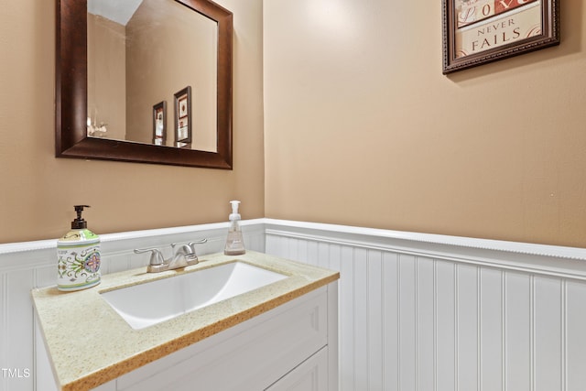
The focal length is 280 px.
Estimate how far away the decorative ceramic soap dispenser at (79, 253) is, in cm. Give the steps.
Opposite edges: (79, 205), (79, 290)
Real span: about 21.5 cm
Span in the image = 290 - 205 = 85 px
Depth = focal length * real span / span in the image = 280 * 21.5 / 85 = 70.8 cm
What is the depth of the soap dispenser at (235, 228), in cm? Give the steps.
Opposite edges: (234, 200), (234, 255)
Real span: about 21.4 cm
Span in the image = 255 - 200 = 55 px
Depth = focal length * real span / span in the image = 280 * 21.4 / 55 = 108.9 cm
